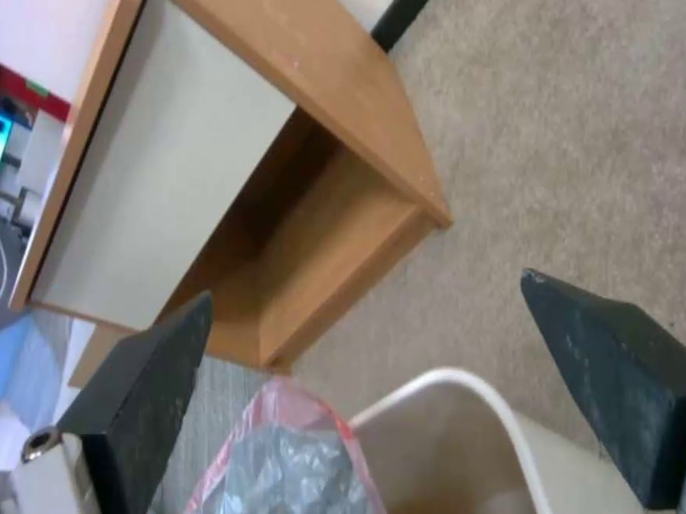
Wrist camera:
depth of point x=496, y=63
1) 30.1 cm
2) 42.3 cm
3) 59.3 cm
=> 3) 59.3 cm
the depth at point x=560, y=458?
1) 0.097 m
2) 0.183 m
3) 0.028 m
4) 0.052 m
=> 2) 0.183 m
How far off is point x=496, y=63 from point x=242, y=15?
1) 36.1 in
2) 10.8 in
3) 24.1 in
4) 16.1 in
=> 4) 16.1 in
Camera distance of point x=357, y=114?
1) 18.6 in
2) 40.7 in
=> 1) 18.6 in
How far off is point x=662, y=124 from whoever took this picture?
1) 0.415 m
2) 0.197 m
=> 1) 0.415 m
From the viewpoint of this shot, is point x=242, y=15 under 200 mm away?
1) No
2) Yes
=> 1) No
